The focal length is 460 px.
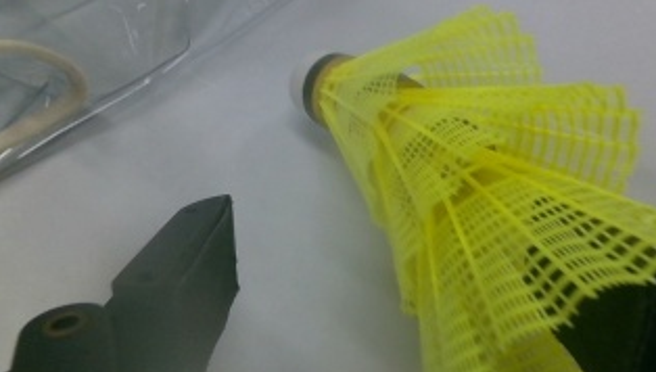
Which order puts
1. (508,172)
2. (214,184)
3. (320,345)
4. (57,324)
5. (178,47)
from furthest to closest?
(178,47) > (214,184) > (320,345) > (508,172) > (57,324)

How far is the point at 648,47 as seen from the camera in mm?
166

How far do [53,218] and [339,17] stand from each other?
0.490 feet

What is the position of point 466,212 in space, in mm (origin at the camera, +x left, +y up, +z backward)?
(-26, -5, -83)

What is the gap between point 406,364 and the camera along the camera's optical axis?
4.54 inches

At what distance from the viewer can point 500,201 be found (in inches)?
3.20

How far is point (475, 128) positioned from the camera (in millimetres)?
87

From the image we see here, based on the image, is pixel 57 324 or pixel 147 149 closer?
pixel 57 324

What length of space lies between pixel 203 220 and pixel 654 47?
6.89 inches

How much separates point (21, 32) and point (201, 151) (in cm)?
17.6

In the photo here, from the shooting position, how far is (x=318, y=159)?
164 millimetres

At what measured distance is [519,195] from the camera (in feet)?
0.271

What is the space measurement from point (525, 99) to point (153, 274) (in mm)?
74

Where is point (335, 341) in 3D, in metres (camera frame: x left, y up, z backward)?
(-0.002, -0.042, -0.122)

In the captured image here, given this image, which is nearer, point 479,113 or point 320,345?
point 479,113

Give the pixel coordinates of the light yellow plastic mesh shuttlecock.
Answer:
(483, 220)

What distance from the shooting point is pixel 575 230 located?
0.239 ft

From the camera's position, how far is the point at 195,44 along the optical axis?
0.742ft
